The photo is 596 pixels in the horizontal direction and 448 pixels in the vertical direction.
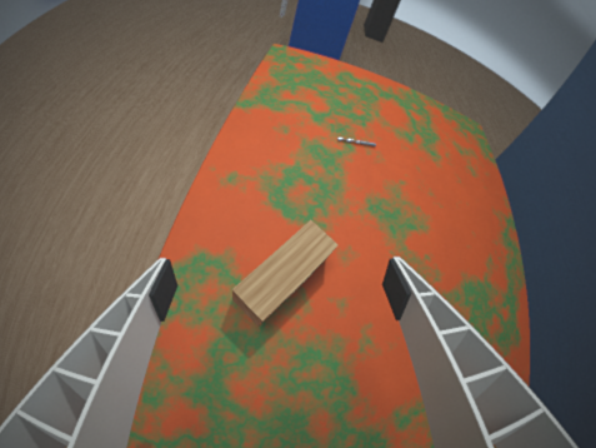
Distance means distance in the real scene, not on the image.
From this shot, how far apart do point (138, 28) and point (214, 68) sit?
1214mm

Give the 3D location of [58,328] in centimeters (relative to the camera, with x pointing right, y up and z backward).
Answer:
(-90.0, -40.2, -70.0)

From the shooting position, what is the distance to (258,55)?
1.768 m

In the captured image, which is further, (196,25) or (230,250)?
(196,25)

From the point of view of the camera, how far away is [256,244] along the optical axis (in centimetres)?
29.8

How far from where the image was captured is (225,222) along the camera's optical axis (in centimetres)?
30.3

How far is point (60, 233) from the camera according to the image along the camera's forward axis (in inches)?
34.13

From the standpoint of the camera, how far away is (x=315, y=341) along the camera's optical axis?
0.861 ft

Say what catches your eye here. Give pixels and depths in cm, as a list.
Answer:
- block (283, 273): 24.6 cm

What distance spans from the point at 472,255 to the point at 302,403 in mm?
324

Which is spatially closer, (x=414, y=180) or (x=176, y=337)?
(x=176, y=337)

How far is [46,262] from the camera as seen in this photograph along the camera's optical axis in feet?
2.605

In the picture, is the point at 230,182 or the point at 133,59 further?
the point at 133,59

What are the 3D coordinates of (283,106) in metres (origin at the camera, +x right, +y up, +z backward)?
(-0.022, 0.191, -0.422)

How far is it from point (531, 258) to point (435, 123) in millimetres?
395

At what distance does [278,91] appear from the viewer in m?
0.440

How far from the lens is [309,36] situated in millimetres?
1292

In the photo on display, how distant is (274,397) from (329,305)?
111 millimetres
